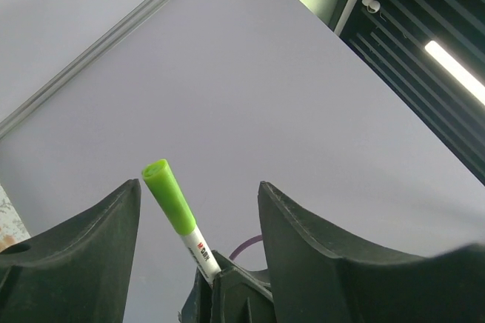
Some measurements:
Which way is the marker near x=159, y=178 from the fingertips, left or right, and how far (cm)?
1.7 centimetres to the left
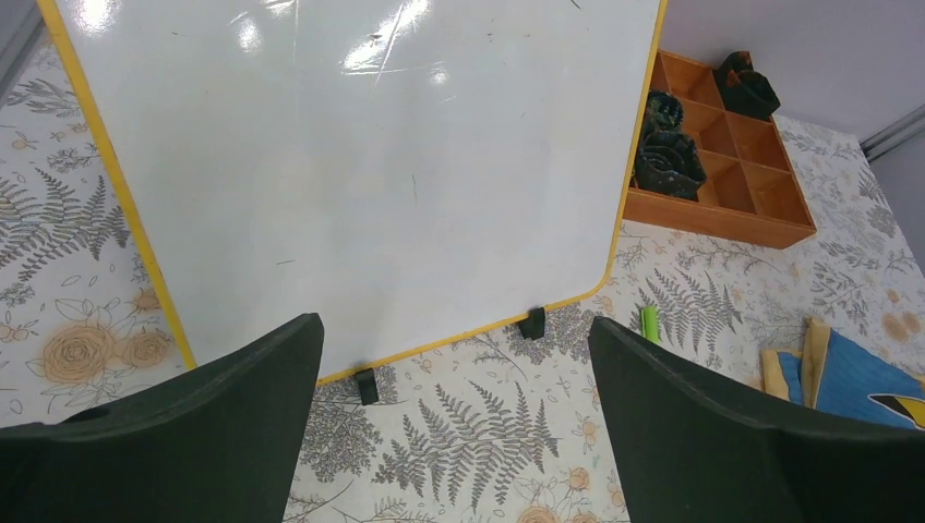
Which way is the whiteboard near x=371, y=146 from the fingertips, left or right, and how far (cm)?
5.3 centimetres to the left
